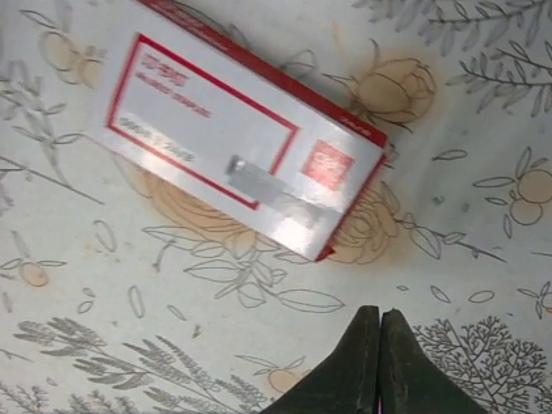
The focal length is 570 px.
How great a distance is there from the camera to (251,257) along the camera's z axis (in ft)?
0.571

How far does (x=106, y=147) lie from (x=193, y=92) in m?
0.030

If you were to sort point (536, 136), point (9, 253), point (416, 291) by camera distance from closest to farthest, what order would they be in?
point (536, 136)
point (416, 291)
point (9, 253)

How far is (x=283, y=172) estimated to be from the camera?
0.475ft

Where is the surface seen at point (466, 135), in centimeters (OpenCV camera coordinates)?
(4.8, -1.8, 13.9)

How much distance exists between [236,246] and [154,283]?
0.033 meters

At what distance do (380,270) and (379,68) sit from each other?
5.8 centimetres

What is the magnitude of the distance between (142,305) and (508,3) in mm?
142

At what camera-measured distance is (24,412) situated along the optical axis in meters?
0.236

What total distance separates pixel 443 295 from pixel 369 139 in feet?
0.183

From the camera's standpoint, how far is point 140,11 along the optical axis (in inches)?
5.48

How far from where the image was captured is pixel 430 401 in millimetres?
78

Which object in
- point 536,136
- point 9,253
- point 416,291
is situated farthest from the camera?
point 9,253

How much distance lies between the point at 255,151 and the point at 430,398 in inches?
3.23

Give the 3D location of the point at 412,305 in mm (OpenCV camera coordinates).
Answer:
(41, 30, 166)

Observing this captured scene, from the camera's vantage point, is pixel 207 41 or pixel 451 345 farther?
pixel 451 345

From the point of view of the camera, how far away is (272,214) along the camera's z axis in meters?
0.151

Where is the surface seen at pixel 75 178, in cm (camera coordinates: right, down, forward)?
(-5.7, -0.8, 17.9)

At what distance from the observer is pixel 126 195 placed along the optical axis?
17.6cm

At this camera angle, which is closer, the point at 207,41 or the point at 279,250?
the point at 207,41

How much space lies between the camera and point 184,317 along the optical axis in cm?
19.2

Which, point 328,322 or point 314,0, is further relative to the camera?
point 328,322

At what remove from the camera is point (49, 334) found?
8.36 inches
